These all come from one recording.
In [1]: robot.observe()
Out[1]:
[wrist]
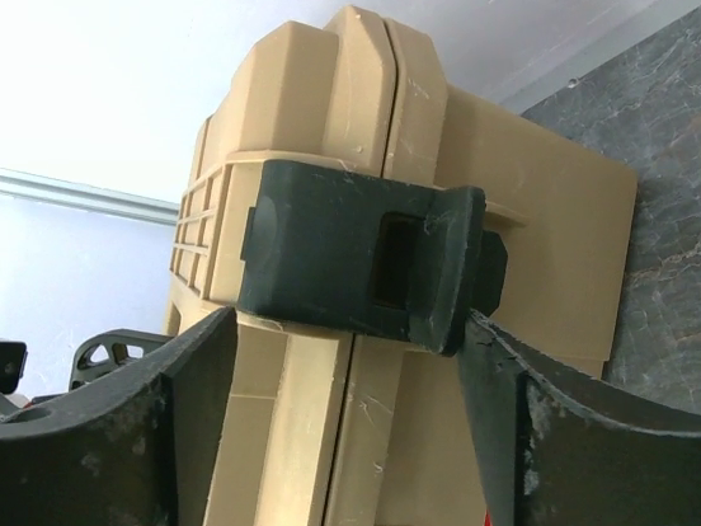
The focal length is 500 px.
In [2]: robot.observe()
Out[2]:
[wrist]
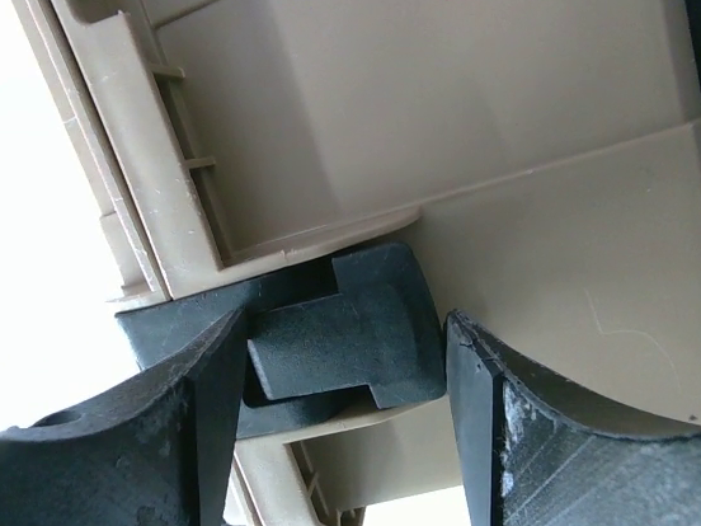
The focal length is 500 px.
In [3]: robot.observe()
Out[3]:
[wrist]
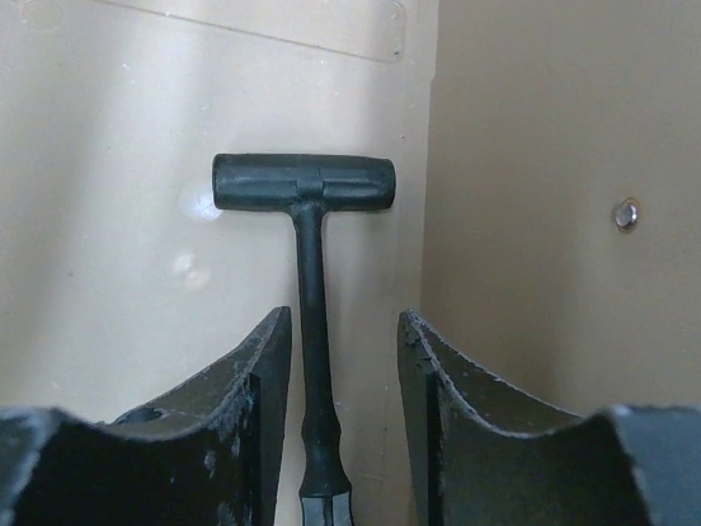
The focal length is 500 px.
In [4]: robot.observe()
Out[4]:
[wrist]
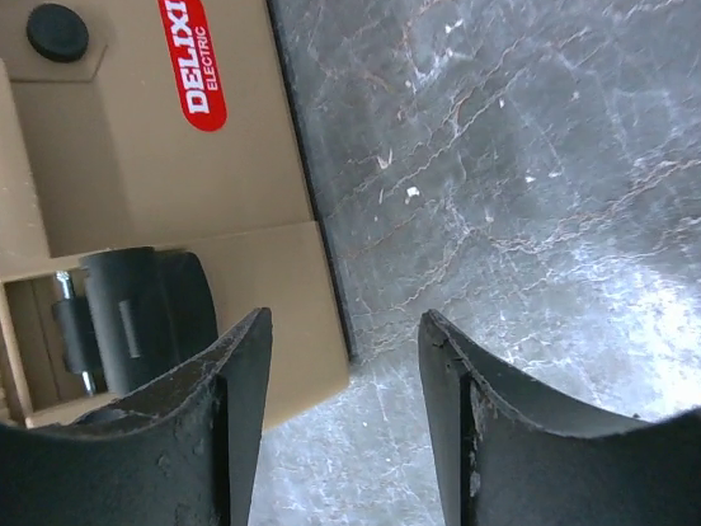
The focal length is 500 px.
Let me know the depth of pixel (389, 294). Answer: 27.7cm.
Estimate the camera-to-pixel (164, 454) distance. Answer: 6.2cm.
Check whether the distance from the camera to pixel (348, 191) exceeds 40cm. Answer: No.
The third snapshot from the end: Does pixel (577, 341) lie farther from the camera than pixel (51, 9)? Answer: Yes.
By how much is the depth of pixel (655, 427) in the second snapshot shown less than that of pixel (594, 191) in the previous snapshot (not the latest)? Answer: 5.0cm.
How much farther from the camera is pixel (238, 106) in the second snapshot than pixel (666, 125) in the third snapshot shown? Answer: 6.0cm.
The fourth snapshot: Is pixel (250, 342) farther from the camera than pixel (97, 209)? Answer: No.
